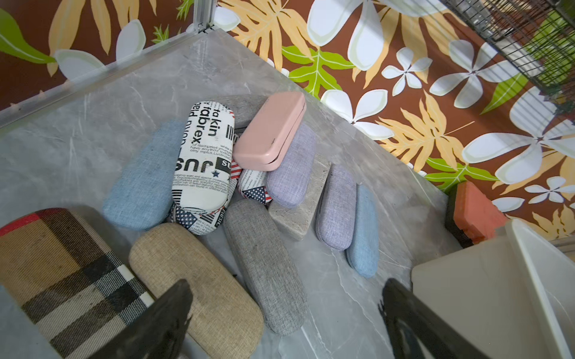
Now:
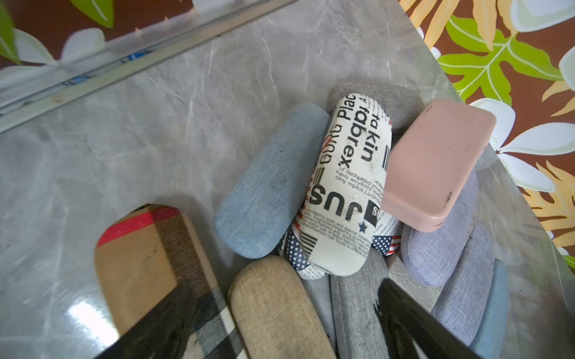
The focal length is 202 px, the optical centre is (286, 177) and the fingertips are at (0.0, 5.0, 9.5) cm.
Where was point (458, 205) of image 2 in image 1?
[297, 150]
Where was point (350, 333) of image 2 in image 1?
[242, 257]
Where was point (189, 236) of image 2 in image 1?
[77, 222]
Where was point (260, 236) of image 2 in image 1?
[145, 208]
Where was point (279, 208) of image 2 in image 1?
[157, 186]
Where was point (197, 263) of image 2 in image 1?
[88, 238]
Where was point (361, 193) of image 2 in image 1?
[211, 154]
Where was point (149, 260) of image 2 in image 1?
[39, 242]
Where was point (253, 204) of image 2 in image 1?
[133, 188]
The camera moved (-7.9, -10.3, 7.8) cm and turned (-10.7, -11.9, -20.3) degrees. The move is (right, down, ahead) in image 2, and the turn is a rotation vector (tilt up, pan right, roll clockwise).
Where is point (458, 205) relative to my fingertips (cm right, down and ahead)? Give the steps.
Same point in image 1: (297, 150)
Lens distortion: small
With the camera's turn undone = (297, 150) rotated by (10.7, 11.9, 20.3) degrees = (357, 123)
Parallax in x = 357 − 458 = -101 px
Pixels from centre = 357 − 286 = 71 px
Depth = (focal length × move right − pixels from centre × move ahead) ÷ parallax = (202 × (-7.9) − 71 × 7.8) ÷ (-101) = (-1595.8 − 553.8) ÷ (-101) = -2149.6 ÷ (-101) = 21.3 cm
Right of the camera ≈ 18.3 cm
Down from the camera ≈ 2.8 cm
Offset = (right, down, depth) − fingertips = (18.3, 2.8, 21.3) − (0.0, 5.0, 9.5) = (18.3, -2.2, 11.8) cm
Between the fingers? no
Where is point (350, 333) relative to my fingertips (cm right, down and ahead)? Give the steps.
Same point in image 1: (242, 257)
Lens distortion: small
With the camera's turn undone = (242, 257) rotated by (10.7, 11.9, 20.3) degrees = (268, 203)
Parallax in y = 203 − 333 = -130 px
Pixels from centre = 203 − 177 = 26 px
Depth = (focal length × move down − pixels from centre × move ahead) ÷ parallax = (202 × (-10.3) − 26 × 7.8) ÷ (-130) = (-2080.6 − 202.8) ÷ (-130) = -2283.4 ÷ (-130) = 17.6 cm
Right of the camera ≈ 5.6 cm
Down from the camera ≈ 12.8 cm
Offset = (right, down, depth) − fingertips = (5.6, 12.8, 17.6) − (0.0, 5.0, 9.5) = (5.6, 7.8, 8.1) cm
Between the fingers? no
